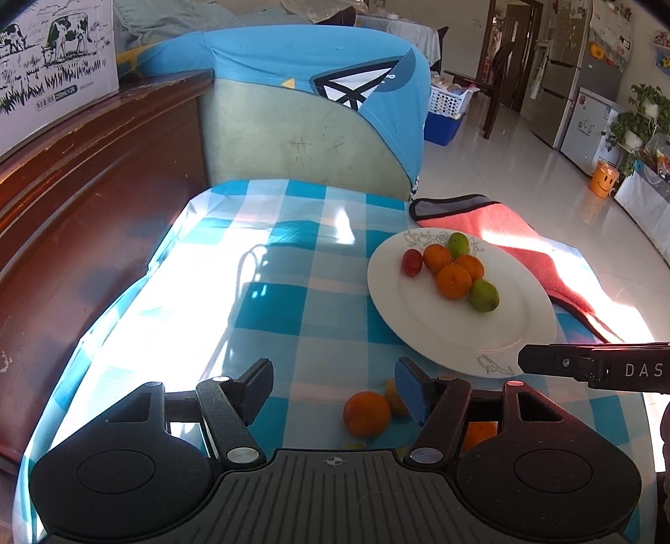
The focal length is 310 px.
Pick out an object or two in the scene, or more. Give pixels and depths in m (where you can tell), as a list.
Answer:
- dark wooden cabinet [84, 209]: 0.191 m
- white plate [461, 335]: 0.261 m
- blue cover [279, 56]: 0.312 m
- cow-printed box [54, 62]

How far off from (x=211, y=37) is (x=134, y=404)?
17.89 inches

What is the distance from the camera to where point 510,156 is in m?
1.745

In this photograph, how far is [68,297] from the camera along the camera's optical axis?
0.187 m

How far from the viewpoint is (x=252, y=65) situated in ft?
1.051

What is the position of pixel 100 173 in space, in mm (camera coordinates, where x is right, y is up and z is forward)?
(-203, 100, 200)

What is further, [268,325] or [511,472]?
[268,325]

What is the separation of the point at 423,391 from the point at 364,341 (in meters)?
0.159

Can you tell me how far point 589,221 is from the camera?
4.319 ft

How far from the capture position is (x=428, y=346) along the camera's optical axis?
0.240m

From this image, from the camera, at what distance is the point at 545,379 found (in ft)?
0.773

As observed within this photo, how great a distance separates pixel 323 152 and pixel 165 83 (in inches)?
9.21

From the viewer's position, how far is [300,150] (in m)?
0.408

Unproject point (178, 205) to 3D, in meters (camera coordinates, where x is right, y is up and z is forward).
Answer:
(-0.205, 0.109, 0.361)

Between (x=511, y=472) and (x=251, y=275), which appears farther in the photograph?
(x=251, y=275)

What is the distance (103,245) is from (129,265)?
0.165 feet

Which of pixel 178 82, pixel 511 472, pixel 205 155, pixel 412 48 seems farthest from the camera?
pixel 205 155

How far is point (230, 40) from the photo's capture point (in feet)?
0.980
